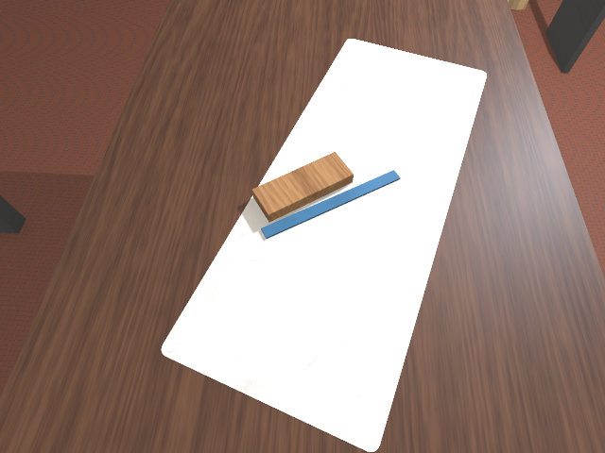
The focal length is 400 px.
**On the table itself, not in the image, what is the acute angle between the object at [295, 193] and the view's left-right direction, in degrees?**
30 degrees

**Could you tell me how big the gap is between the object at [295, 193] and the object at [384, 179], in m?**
0.005 m

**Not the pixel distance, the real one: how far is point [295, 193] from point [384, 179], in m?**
0.145 m

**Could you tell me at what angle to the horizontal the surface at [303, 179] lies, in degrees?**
0 degrees

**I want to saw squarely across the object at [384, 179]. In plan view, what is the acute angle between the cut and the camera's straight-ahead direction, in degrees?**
28 degrees

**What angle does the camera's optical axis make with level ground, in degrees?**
59 degrees

